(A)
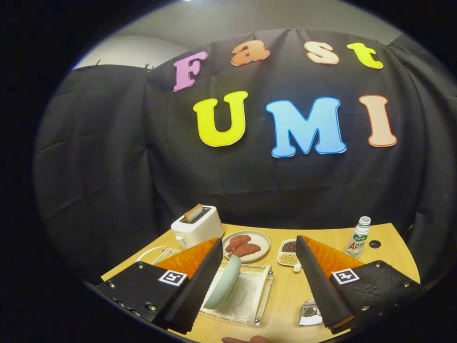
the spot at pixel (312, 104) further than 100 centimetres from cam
No

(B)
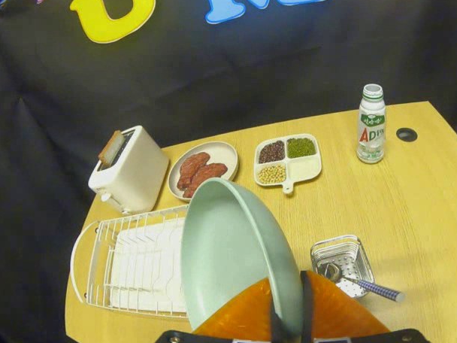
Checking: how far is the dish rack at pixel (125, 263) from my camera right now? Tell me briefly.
Somewhere near 51.7 centimetres.

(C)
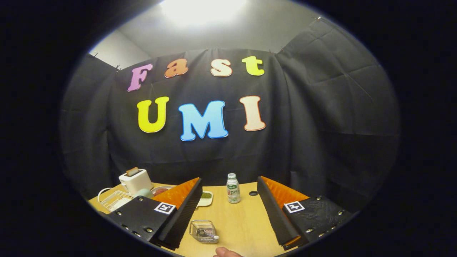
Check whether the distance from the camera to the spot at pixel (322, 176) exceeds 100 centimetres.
No

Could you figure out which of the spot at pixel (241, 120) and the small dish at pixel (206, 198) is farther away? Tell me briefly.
Looks like the spot at pixel (241, 120).

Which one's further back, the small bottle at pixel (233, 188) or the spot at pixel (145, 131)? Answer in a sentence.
The spot at pixel (145, 131) lies farther out.

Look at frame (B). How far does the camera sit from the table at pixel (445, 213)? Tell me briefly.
31.0 centimetres or so.

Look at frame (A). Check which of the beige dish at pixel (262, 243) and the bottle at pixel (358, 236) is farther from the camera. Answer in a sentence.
That would be the beige dish.

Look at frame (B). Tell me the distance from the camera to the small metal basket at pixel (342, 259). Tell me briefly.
Somewhere near 33.5 centimetres.

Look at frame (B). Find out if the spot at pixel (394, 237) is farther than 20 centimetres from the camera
Yes

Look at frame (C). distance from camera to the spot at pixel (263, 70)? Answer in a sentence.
The camera is 84.8 centimetres from the spot at pixel (263, 70).

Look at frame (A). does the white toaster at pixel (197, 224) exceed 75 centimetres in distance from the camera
No

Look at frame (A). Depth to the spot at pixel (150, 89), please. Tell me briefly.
Roughly 85.7 centimetres.

